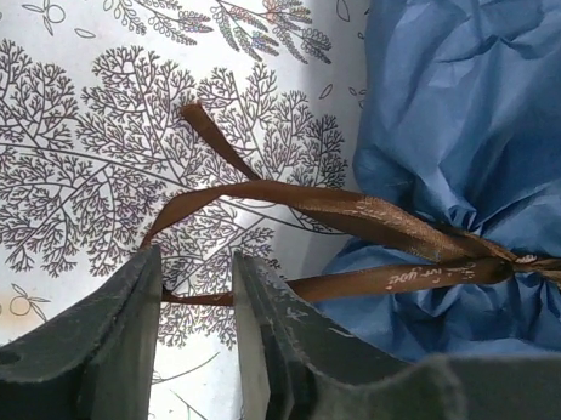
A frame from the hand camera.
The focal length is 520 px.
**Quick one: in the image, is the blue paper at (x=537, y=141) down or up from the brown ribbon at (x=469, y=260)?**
up

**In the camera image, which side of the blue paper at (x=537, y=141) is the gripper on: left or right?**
left

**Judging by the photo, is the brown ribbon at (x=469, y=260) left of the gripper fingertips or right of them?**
right

